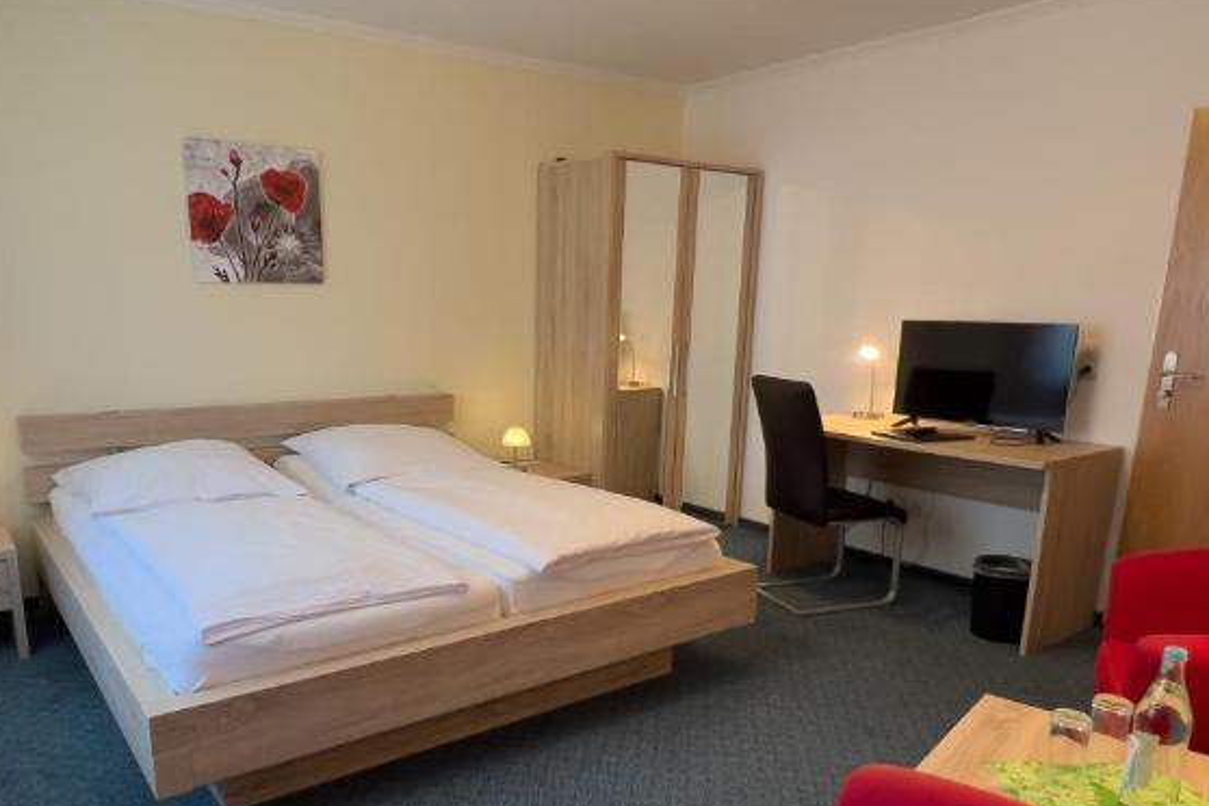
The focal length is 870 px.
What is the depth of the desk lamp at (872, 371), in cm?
417.4
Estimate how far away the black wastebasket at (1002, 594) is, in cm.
334.2
